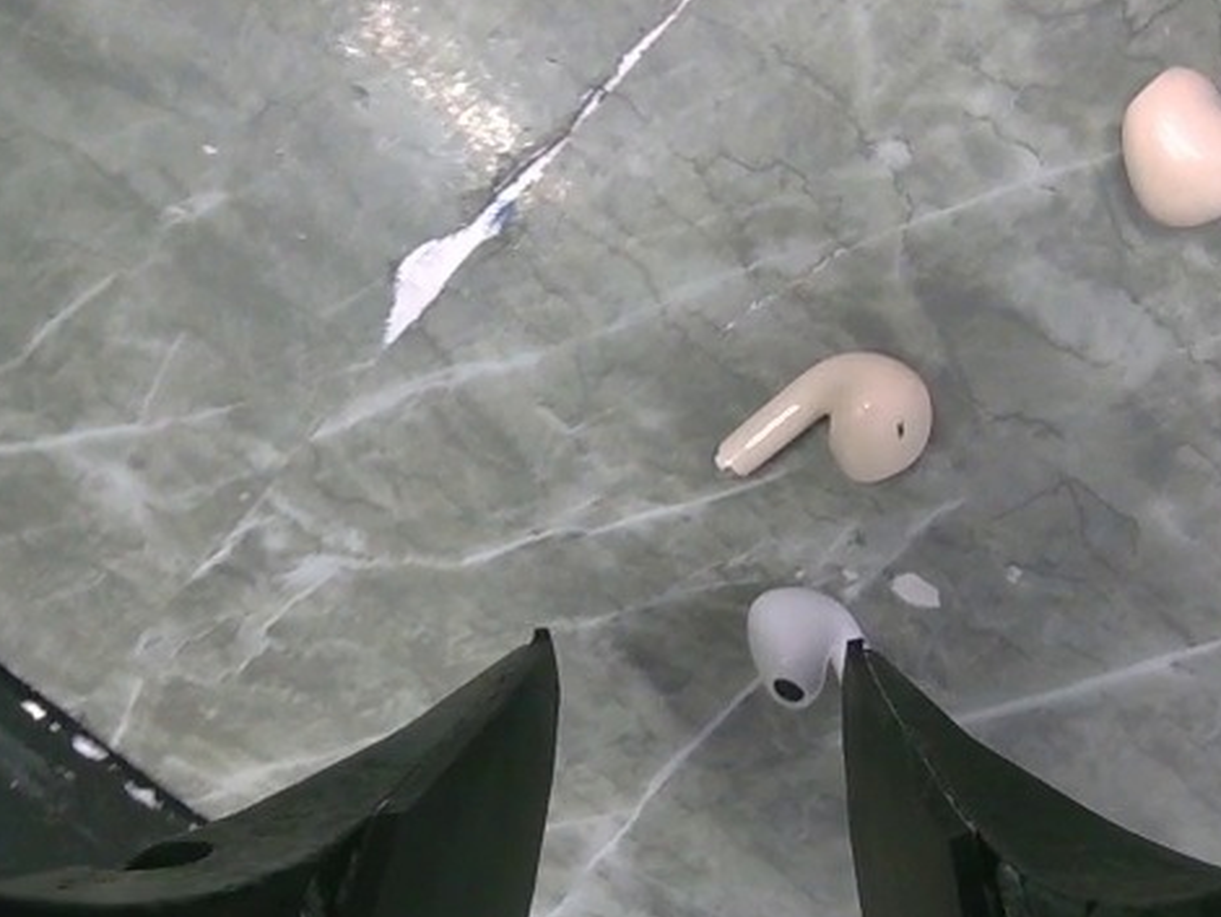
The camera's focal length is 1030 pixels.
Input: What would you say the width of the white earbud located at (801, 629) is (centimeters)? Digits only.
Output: 1.7
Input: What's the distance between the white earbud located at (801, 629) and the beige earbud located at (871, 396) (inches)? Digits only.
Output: 1.5
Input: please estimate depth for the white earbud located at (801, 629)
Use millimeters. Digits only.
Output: 155
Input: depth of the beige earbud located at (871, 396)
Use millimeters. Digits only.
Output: 138
